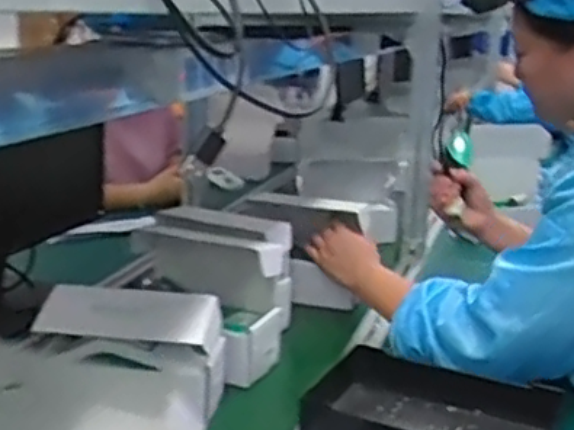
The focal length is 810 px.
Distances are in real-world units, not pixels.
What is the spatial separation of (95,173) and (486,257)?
25.89 inches

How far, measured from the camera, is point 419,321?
1000mm

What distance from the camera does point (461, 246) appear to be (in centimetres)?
138.9

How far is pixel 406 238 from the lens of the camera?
1496mm

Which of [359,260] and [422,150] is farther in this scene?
[422,150]

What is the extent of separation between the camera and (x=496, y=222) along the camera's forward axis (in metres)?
1.272

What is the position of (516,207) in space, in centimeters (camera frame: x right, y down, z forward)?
(44.4, -1.5, 154.7)

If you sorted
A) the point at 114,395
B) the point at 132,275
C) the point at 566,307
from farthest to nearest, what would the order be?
the point at 132,275, the point at 566,307, the point at 114,395

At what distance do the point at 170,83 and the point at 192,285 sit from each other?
352mm

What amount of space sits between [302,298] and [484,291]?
1.155ft

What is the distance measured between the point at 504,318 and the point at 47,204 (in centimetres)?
73.2

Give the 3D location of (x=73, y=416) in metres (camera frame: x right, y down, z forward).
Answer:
(-0.173, 0.163, 0.682)

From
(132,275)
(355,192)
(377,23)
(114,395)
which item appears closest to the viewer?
(114,395)

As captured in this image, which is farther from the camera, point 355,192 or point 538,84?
point 355,192

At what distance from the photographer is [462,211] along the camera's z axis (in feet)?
4.096

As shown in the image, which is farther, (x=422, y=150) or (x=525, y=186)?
(x=525, y=186)

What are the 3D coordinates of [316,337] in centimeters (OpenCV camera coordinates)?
(4.4, 18.5, 123.4)

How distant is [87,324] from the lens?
2.828 ft

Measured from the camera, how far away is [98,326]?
865mm

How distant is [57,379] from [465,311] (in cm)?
48.9

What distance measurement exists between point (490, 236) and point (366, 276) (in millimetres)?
236

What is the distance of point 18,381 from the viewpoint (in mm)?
679

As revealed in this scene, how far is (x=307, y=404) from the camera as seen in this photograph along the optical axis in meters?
0.844
